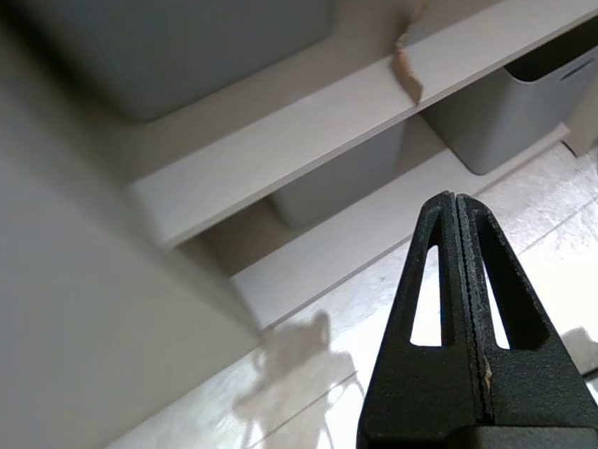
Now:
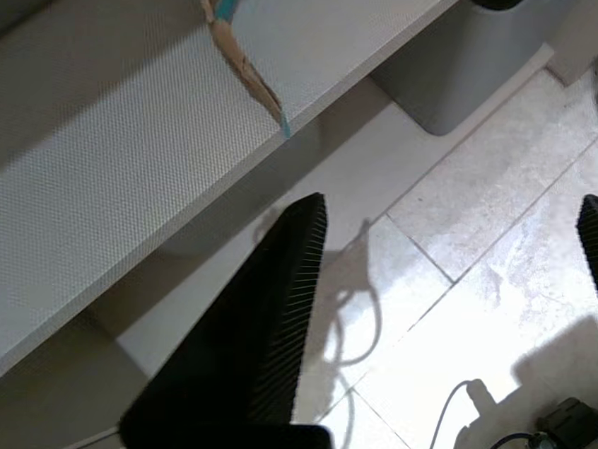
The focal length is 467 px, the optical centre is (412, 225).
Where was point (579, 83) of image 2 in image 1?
[586, 156]
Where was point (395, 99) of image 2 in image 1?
[449, 145]
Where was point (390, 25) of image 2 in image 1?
[466, 71]
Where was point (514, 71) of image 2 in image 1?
[538, 137]
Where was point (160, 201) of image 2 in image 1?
[346, 132]
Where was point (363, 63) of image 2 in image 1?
[451, 87]
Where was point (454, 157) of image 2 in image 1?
[486, 195]
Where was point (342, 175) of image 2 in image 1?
[404, 193]
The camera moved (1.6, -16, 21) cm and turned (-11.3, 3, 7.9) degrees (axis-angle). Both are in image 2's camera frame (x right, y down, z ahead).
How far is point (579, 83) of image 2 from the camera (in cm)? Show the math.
In image 1: (586, 156)
Lens distortion: small
With the camera's turn undone = (586, 156) rotated by (11.3, -3, -7.9) degrees = (549, 37)
Parallax in y = 37 - 83 = -46 px
Pixels from centre = 37 - 225 = -188 px
Depth = (focal length * move down - pixels from centre * move ahead) / parallax = (467 * (-16) - (-188) * 21) / (-46) = (-7472 - (-3948)) / (-46) = -3524 / (-46) = 76.6 cm
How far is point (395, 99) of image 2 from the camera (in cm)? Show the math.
In image 1: (449, 145)
Lens distortion: small
With the camera's turn undone = (449, 145) rotated by (11.3, -3, -7.9) degrees = (407, 43)
Parallax in y = 43 - 99 = -56 px
Pixels from centre = 43 - 225 = -182 px
Depth = (focal length * move down - pixels from centre * move ahead) / parallax = (467 * (-16) - (-182) * 21) / (-56) = (-7472 - (-3822)) / (-56) = -3650 / (-56) = 65.2 cm
